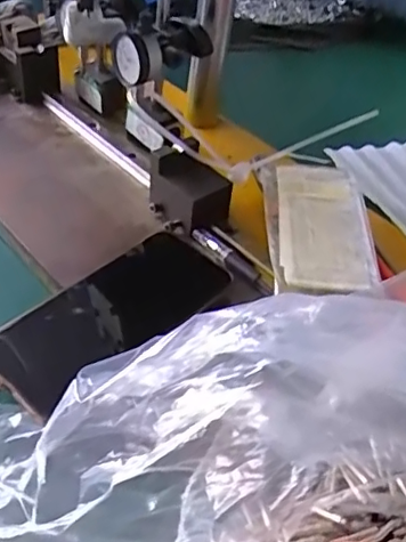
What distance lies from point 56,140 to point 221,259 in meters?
0.203

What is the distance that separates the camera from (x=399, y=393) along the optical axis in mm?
378

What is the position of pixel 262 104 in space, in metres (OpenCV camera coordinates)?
(0.071, -0.199, 0.764)

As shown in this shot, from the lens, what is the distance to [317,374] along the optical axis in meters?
0.369

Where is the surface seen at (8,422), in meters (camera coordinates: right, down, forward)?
(-0.114, 0.089, 0.371)

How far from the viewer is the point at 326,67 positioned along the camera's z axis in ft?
2.506

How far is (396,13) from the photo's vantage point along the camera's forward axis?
2.615 feet

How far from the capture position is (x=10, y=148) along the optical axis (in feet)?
1.774

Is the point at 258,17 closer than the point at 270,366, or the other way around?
the point at 270,366

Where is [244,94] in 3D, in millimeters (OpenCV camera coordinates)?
(49, -209, 754)

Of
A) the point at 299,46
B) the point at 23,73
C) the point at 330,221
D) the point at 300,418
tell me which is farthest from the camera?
the point at 299,46

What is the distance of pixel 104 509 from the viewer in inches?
13.37

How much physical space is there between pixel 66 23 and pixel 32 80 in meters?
0.144

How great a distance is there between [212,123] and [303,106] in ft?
0.721

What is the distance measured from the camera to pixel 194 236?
18.78 inches

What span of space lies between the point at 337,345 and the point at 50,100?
1.222 feet

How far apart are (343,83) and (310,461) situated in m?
0.544

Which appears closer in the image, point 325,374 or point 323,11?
point 325,374

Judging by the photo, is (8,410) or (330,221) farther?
(330,221)

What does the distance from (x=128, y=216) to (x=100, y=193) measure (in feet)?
0.125

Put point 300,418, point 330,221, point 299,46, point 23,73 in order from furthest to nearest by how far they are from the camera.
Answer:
point 299,46
point 23,73
point 330,221
point 300,418

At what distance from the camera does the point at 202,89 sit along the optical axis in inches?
22.60

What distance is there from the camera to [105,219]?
479 millimetres
